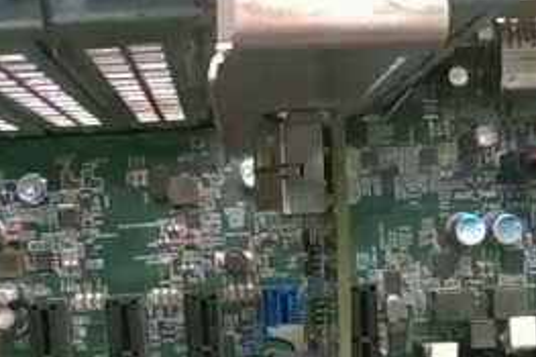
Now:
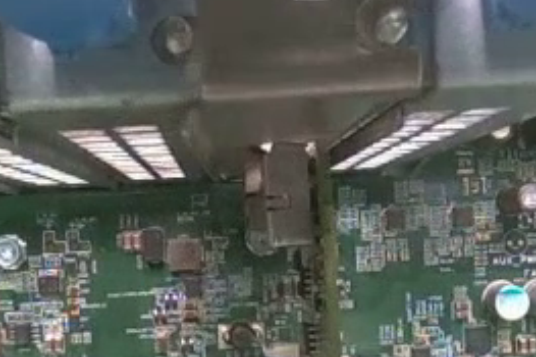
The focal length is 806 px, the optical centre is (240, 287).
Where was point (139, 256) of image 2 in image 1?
[146, 191]
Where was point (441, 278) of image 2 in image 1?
[410, 211]
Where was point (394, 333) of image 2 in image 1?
[369, 259]
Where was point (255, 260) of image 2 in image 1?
[246, 194]
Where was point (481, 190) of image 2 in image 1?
[445, 133]
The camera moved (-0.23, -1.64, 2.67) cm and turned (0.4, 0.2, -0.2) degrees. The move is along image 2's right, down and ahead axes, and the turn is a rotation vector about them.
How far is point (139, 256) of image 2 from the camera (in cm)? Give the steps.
Same point in image 1: (146, 191)
Lens distortion: small
With the camera's turn undone = (146, 191) rotated by (-0.4, -0.2, 0.2) degrees = (144, 196)
Disparity in y = 196 - 256 = -60 px
Pixels from centre = 196 - 287 = -91 px
Depth = (focal length * move down - pixels from centre * move ahead) / disparity = (806 * (-1.64) - (-91) * 2.67) / (-60) = (-1321.84 - (-242.97)) / (-60) = -1078.87 / (-60) = 18.0 cm
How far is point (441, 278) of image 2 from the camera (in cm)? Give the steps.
Same point in image 1: (410, 211)
Lens distortion: small
With the camera's turn undone = (410, 211) rotated by (-0.4, -0.2, 0.2) degrees = (407, 217)
Disparity in y = 217 - 278 = -61 px
Pixels from centre = 217 - 287 = -70 px
Depth = (focal length * move down - pixels from centre * move ahead) / disparity = (806 * (-1.64) - (-70) * 2.67) / (-61) = (-1321.84 - (-186.9)) / (-61) = -1134.94 / (-61) = 18.6 cm
